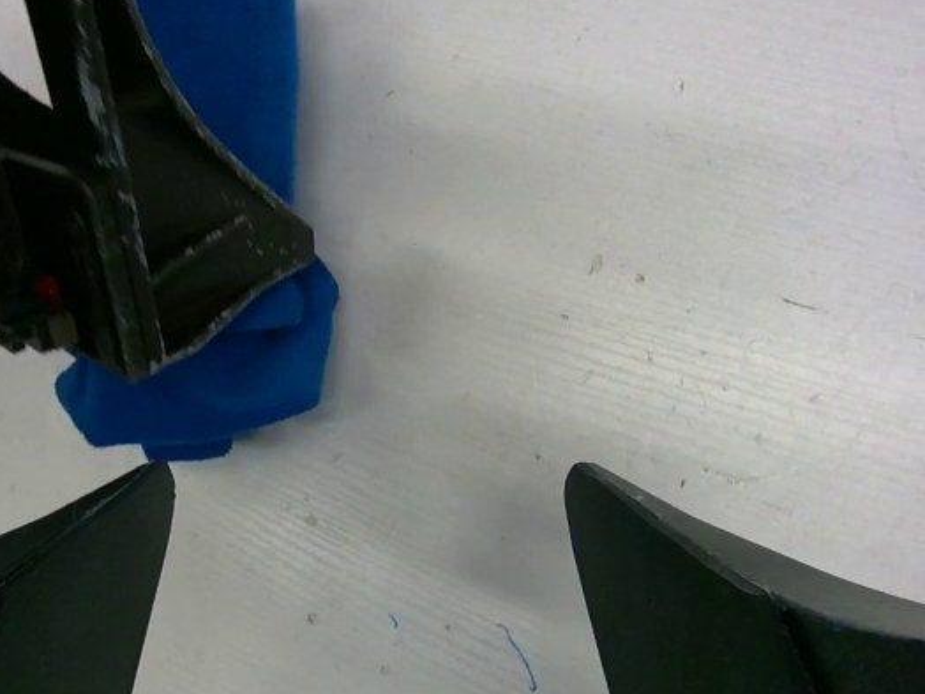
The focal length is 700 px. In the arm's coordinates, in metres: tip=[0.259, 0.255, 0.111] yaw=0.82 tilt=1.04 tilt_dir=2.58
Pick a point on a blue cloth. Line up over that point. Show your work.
Blue cloth: pixel (221, 20)
Going straight down, the gripper lands at: (458, 485)
Error right in the image ≈ -0.056 m
Error up in the image ≈ 0.141 m
Image right, in the arm's axes = (cos(yaw), sin(yaw)) = (cos(0.82), sin(0.82)) = (0.682, 0.731)
Image up, in the arm's axes = (-sin(yaw), cos(yaw)) = (-0.731, 0.682)
Move = error right · image right + error up · image up = -0.056 · (0.682, 0.731) + 0.141 · (-0.731, 0.682) = (-0.141, 0.055) m
Goal = tip + move = (0.259, 0.255) + (-0.141, 0.055) = (0.118, 0.310) m
Length of the move = √((-0.141)² + 0.055²) = 0.151 m
Already lined up (within 0.02 m)? 0.151 ≥ 0.02, so no
